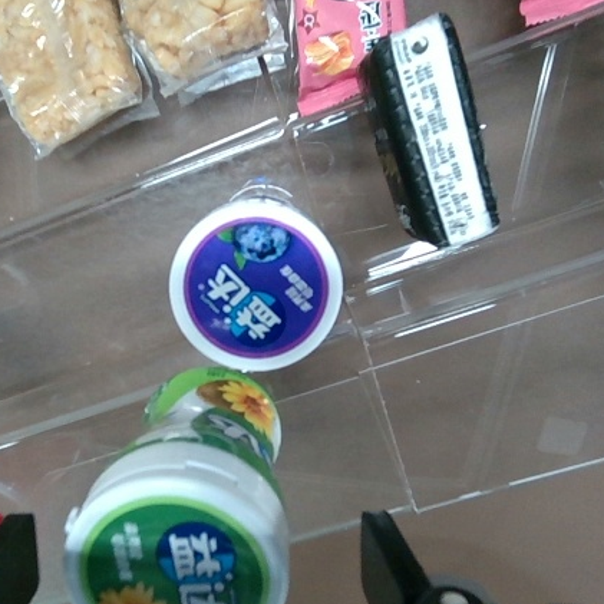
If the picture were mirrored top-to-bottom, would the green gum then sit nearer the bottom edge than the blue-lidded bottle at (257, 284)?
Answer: No.
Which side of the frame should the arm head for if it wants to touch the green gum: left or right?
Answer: Left.
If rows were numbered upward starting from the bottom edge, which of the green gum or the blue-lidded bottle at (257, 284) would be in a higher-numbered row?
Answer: The blue-lidded bottle.
